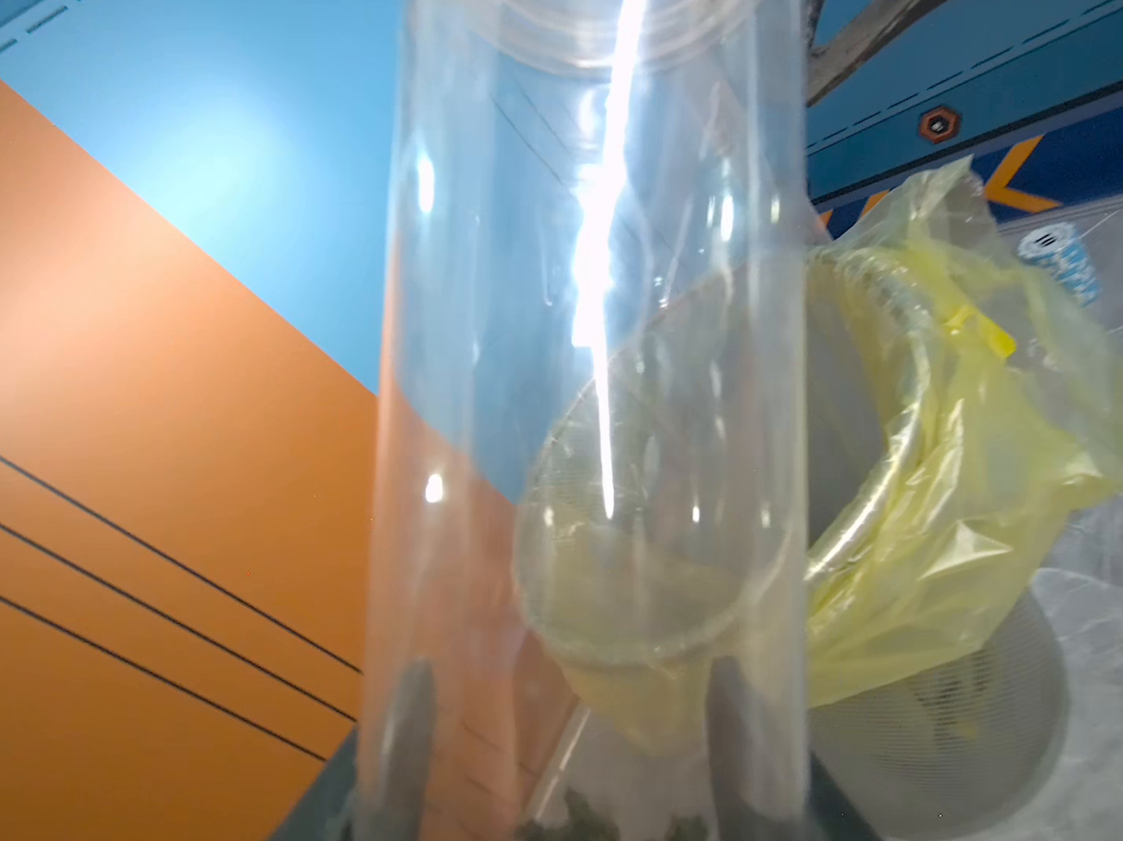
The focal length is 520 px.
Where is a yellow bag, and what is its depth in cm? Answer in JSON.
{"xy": [1003, 384], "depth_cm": 17.5}
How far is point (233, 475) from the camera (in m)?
0.458
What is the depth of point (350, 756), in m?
0.070
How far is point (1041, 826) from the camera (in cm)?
30.0
